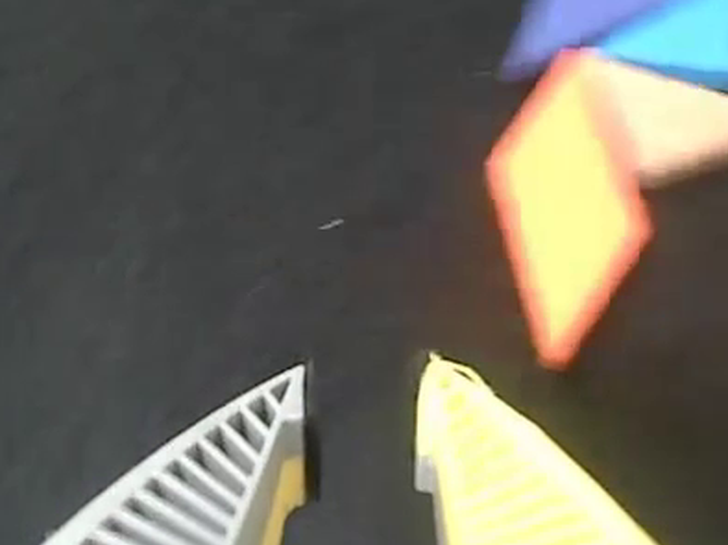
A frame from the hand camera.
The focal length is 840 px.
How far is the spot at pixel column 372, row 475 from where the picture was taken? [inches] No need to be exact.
7
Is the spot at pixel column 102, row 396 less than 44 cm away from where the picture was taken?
yes
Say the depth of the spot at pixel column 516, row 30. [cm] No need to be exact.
20
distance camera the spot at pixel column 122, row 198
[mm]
207
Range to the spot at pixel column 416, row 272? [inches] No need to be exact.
7
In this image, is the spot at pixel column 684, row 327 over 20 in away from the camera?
no
